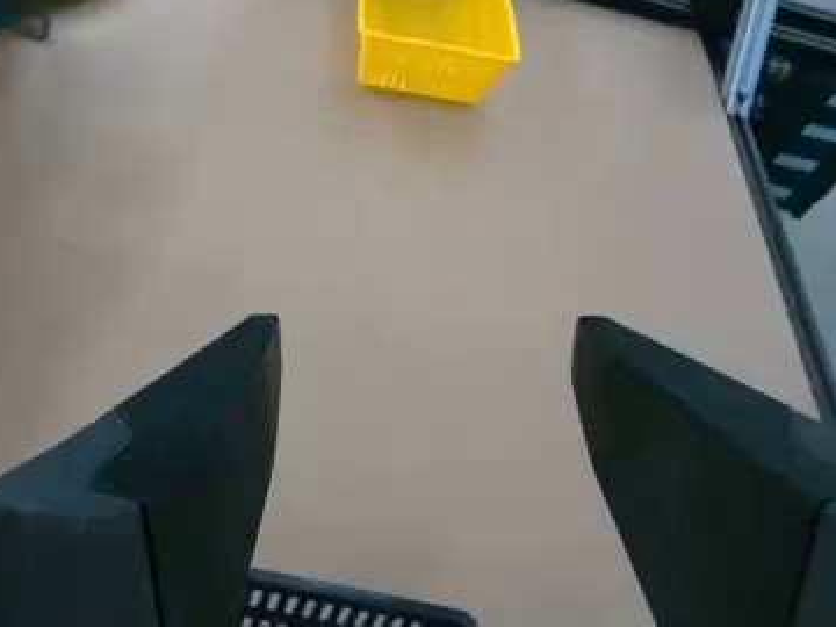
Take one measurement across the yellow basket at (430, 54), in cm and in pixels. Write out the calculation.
True size ~ 12.8 cm
Edges: (361, 6), (512, 10)
Size in pixels = sqrt((512 - 361)**2 + (10 - 6)**2) = 151 px
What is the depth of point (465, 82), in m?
0.555
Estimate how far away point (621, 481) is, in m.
0.090
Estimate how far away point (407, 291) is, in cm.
45.7
